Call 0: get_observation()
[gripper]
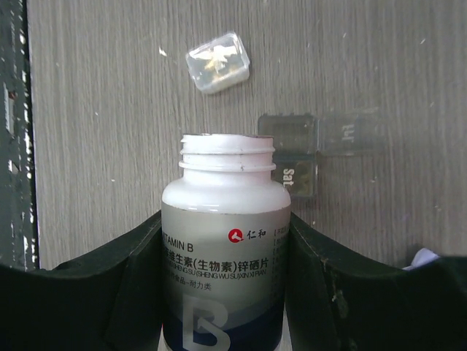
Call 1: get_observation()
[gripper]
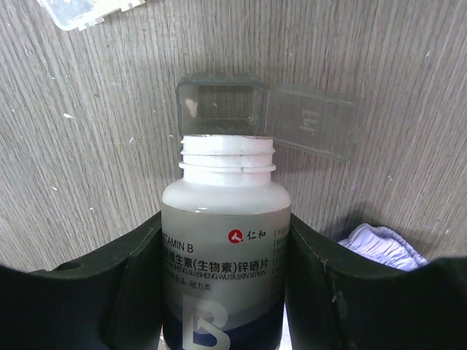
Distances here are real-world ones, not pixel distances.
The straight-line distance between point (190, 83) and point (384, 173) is 0.127 meters.
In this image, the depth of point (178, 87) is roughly 0.140 meters.
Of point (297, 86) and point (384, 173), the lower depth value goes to point (297, 86).
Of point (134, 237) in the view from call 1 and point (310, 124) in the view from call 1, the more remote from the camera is point (310, 124) in the view from call 1.
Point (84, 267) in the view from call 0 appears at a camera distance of 0.072 meters.
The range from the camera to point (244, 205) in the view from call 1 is 0.092 meters.
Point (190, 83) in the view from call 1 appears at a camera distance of 0.139 meters.
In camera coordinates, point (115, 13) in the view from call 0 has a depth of 0.224 meters.
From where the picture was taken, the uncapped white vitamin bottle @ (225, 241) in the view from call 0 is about 0.091 meters away.
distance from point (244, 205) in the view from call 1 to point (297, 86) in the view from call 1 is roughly 0.080 meters
